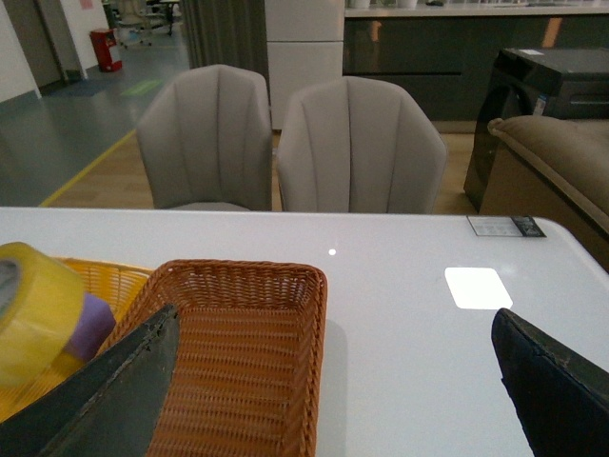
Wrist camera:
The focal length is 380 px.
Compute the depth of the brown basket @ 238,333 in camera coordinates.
50.7 centimeters
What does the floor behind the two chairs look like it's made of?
Wood
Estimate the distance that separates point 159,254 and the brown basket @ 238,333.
26.8 centimeters
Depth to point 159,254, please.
68.7 centimeters
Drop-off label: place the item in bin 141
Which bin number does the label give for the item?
Bin 141
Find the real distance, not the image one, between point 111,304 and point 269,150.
72.3 centimeters
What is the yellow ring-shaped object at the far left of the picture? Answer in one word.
Tape
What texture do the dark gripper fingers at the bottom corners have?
Fine parallel ridges
